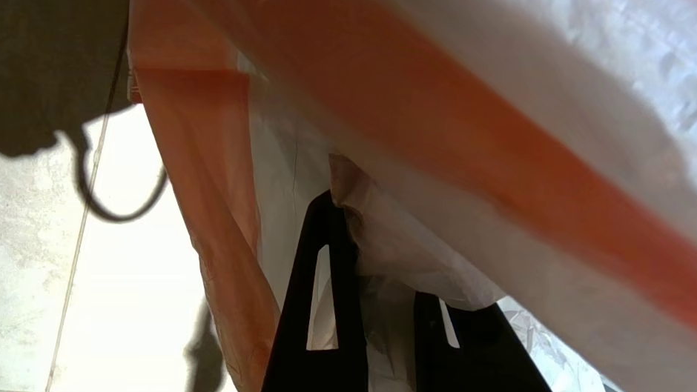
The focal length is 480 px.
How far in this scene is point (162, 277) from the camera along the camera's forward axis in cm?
38.6

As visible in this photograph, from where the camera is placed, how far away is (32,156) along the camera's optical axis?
327mm

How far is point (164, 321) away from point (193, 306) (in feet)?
0.087

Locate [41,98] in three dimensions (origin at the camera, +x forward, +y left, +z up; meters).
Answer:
(0.318, 0.205, 0.065)

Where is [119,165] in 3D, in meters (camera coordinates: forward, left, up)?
(0.349, 0.168, 0.022)

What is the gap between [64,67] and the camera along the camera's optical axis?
1.042 ft

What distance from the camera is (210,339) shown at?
425 millimetres

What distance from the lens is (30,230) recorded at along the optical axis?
340 mm

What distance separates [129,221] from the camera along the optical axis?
1.192ft

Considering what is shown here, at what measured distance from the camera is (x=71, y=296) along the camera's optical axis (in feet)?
1.200

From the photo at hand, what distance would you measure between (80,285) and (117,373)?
0.303 ft

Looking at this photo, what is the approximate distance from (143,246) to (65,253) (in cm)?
5.5

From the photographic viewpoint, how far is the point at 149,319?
0.395 m

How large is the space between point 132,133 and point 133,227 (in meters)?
0.072

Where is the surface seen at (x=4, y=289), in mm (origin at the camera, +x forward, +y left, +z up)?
(346, 258, -70)

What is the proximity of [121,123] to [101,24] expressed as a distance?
0.215ft

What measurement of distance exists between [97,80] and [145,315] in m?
0.189

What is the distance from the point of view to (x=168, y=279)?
389mm
